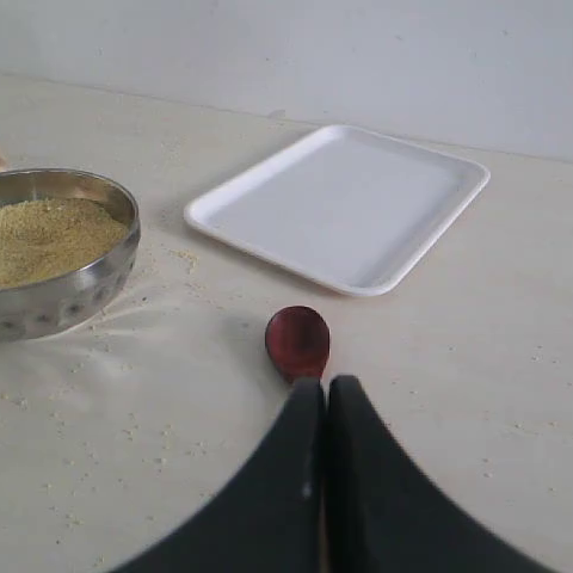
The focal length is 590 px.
What is the forward (approach-axis) distance from the jaw tips to the bowl at <48, 305>? 19.9 centimetres
Is the spoon at <297, 344> sitting left or right of the fingertips? left
Please report the distance between the fingertips and the tray at <339, 204>. 42.7 centimetres
